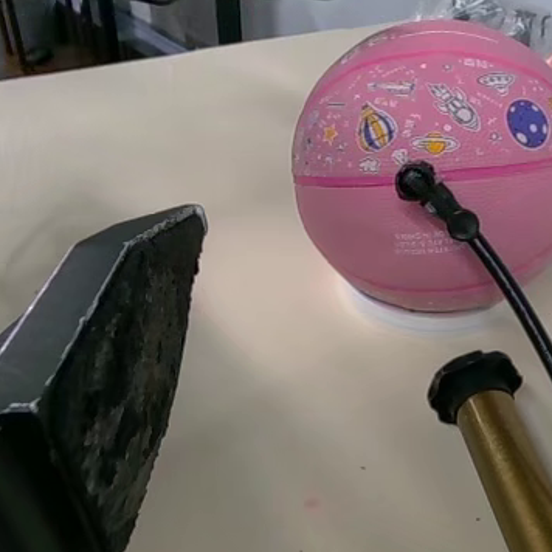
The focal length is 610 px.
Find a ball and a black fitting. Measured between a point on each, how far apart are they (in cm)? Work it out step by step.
Ball: pixel (451, 95), depth: about 30.6 cm
Black fitting: pixel (479, 371), depth: about 28.3 cm
Offset across the image: about 13.2 cm
Depth offset = 30.6 - 28.3 = 2.3 cm
Distance = sqrt(offset across the image^2 + depth offset^2) = sqrt(13.2^2 + 2.3^2) = 13.4 cm
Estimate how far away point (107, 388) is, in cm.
6.5
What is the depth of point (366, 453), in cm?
27.9
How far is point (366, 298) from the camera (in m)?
0.38
